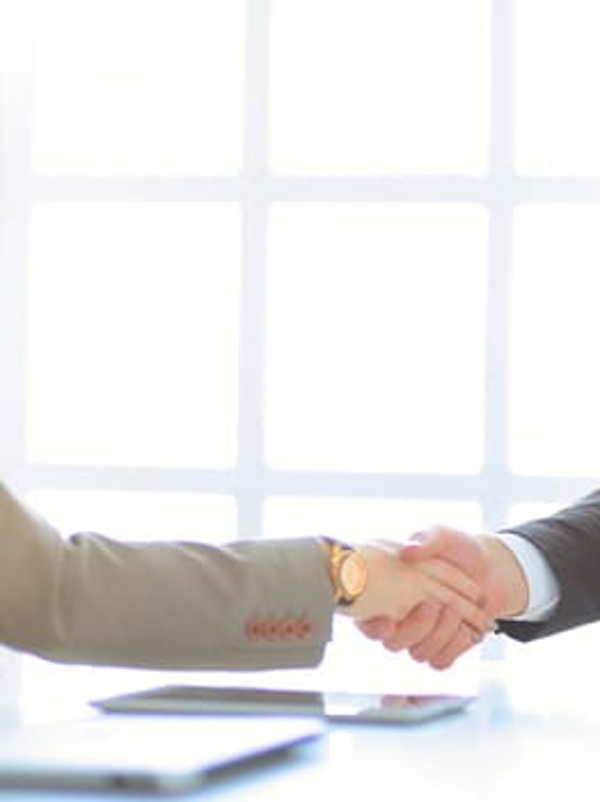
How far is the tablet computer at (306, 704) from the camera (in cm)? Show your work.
Opposite edges: (107, 697), (461, 711)
Real size ≈ 20.7 cm
Apparent size = √((461 − 107)² + (711 − 697)²) = 354 px
Focal length ≈ 3040 px
Distance from the camera = focal length × real size / apparent size = 3040 × 20.7 / 354 = 177.8 cm
